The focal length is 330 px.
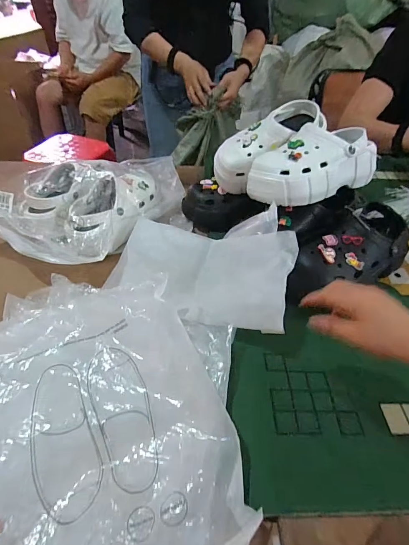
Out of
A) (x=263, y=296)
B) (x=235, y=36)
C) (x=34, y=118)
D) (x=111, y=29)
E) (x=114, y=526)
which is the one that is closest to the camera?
(x=114, y=526)

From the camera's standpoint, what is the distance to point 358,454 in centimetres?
41.7

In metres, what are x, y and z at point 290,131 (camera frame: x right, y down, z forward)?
(0.162, -0.266, 0.613)

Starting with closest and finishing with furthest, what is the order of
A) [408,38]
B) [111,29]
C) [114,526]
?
[114,526] → [408,38] → [111,29]

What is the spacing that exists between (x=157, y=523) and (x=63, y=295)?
1.082 feet

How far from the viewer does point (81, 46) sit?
1979 millimetres

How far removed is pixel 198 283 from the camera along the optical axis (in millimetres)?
567

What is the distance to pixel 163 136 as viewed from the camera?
1357mm

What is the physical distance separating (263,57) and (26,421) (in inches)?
102.25

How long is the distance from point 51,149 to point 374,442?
1567mm

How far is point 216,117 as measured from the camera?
1071mm

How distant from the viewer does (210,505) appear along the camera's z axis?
0.355 metres

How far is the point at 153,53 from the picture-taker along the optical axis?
1.065m

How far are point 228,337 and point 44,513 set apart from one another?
29.5 centimetres

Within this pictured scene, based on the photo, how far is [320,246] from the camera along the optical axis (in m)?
0.553

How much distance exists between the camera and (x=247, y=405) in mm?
452

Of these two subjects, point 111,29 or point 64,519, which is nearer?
point 64,519

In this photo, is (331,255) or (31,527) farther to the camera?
(331,255)

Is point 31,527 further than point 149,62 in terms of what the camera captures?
No

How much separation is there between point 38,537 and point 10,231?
0.460 m

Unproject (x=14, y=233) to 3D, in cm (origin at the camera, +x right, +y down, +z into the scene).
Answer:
(-33.7, -6.9, 57.9)

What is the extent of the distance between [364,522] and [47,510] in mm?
348

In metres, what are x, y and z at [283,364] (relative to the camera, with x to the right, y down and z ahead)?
(0.118, 0.138, 0.490)
